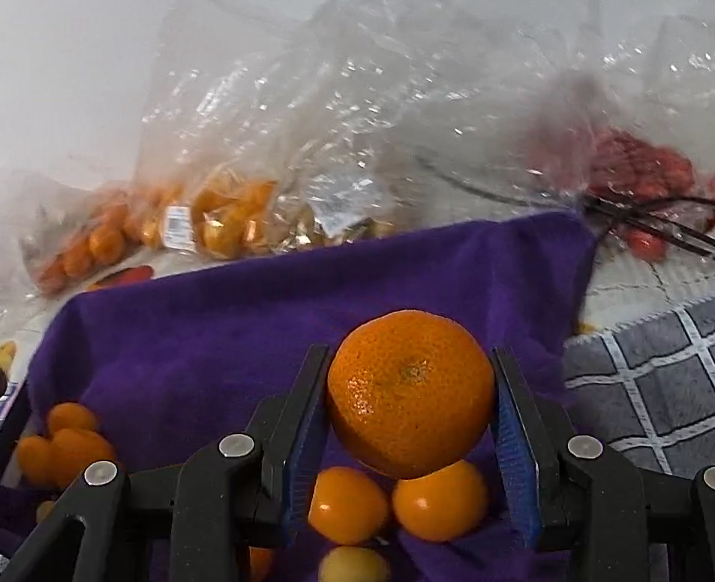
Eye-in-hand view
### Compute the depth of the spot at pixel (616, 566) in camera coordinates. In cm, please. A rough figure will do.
5 cm

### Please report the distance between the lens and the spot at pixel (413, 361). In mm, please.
100 mm

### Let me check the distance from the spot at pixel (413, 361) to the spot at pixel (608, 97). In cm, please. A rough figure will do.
28 cm

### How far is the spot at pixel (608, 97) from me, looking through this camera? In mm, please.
272 mm

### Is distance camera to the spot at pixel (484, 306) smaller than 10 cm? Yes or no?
no

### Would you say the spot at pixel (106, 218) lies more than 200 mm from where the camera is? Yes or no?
yes

